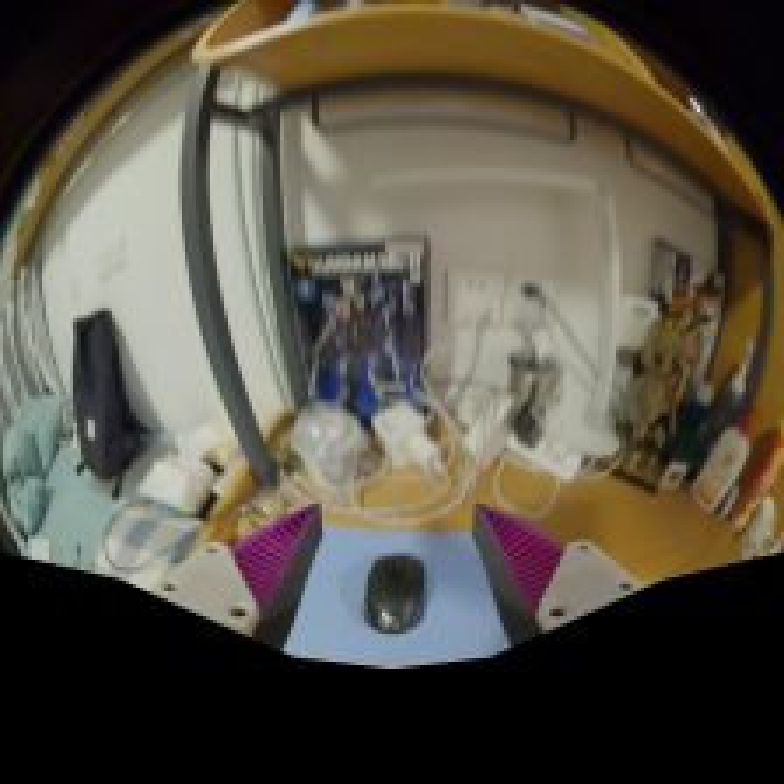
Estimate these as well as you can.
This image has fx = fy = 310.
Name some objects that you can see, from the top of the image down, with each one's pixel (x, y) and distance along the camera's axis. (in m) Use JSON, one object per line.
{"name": "white wall socket", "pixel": [470, 292], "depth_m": 0.443}
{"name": "dark blue poster", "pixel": [362, 309], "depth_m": 0.405}
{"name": "white power adapter", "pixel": [397, 428], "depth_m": 0.434}
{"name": "white power adapter", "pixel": [484, 439], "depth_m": 0.384}
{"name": "white power strip", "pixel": [561, 463], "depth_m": 0.379}
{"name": "black computer mouse", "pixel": [393, 589], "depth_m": 0.253}
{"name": "blue mouse pad", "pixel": [460, 621], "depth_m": 0.242}

